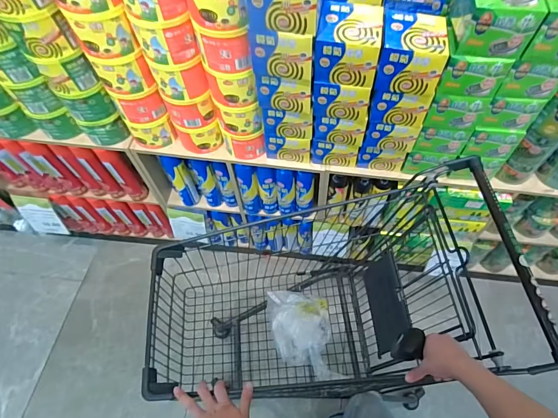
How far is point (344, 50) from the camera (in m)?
0.731
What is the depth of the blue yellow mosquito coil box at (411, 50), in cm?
79.0
